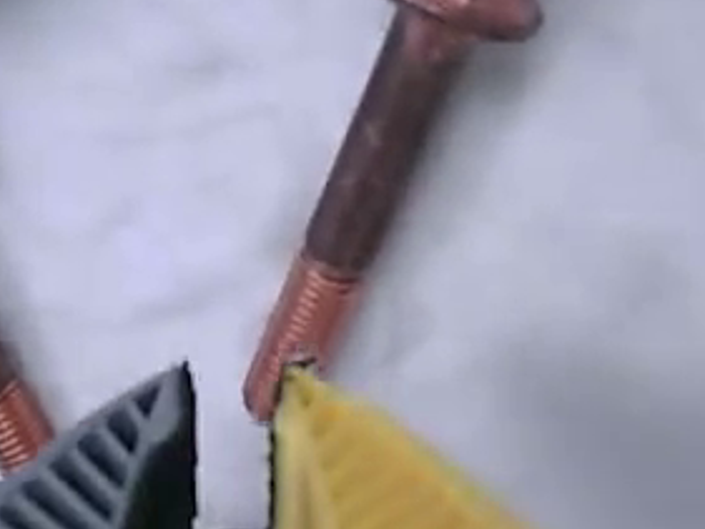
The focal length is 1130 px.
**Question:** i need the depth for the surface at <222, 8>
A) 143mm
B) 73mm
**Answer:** A) 143mm

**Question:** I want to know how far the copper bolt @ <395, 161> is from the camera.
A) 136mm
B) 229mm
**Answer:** A) 136mm

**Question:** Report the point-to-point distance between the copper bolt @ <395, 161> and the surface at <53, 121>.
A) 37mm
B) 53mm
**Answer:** B) 53mm

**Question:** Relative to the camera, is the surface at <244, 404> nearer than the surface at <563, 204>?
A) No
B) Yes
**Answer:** A) No

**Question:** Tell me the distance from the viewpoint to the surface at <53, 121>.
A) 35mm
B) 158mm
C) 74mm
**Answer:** B) 158mm

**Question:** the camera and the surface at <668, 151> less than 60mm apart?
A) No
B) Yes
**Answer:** A) No

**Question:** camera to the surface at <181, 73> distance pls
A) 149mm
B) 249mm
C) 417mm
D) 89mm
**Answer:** A) 149mm

